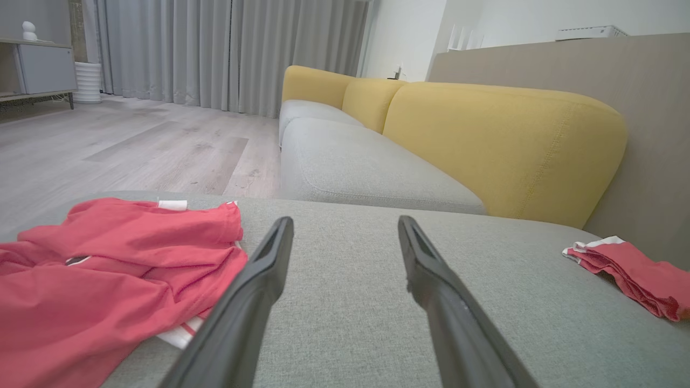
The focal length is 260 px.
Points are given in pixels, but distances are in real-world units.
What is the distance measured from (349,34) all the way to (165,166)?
2.94 meters

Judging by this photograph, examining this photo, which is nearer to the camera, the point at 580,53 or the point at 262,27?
the point at 580,53

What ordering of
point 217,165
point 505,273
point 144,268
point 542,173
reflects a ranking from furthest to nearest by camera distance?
point 217,165
point 542,173
point 505,273
point 144,268

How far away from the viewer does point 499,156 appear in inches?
31.47

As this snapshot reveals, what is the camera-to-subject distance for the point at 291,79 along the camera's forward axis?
8.706 ft

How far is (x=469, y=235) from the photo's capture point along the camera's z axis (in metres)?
0.42

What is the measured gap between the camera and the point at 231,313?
2.62 inches

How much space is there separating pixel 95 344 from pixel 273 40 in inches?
147.14

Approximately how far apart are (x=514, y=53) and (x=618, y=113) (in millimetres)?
620

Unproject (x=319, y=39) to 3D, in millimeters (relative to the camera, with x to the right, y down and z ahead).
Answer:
(-329, -2104, 3270)

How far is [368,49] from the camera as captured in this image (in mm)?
3120

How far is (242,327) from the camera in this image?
0.214 feet

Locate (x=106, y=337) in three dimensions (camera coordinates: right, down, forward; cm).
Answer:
(-14.6, 8.0, 15.3)

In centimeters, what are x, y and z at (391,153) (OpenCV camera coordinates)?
(16.9, -19.3, 97.4)

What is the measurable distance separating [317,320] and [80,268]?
0.18 meters

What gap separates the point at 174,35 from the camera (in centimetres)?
287.1

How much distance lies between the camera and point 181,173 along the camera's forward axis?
1.36m

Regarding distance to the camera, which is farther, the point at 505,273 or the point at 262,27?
the point at 262,27

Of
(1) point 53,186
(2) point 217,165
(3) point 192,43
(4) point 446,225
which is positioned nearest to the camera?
(4) point 446,225

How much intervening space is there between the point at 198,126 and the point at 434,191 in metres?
2.37

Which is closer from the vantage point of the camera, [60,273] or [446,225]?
[60,273]

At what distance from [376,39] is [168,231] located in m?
3.29

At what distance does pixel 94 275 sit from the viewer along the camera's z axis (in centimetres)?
17.9
